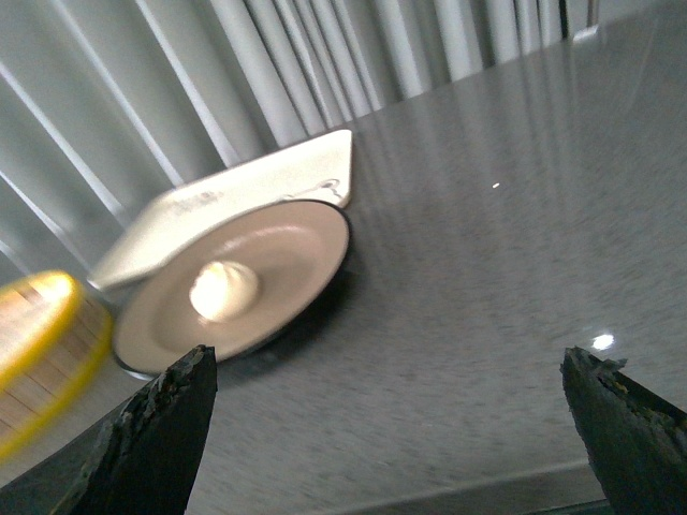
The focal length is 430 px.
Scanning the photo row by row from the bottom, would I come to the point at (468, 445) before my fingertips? Yes
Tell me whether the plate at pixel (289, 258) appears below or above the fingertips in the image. Above
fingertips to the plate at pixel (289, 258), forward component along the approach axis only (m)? 0.277 metres
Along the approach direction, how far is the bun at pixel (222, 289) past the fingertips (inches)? 8.4 inches
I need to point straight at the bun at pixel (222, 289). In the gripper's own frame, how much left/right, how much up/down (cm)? Left 10.7 centimetres; down 12.2 centimetres
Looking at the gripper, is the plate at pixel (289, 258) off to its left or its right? Left
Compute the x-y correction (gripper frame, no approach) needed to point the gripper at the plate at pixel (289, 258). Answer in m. Left 0.061 metres; down 0.129 metres
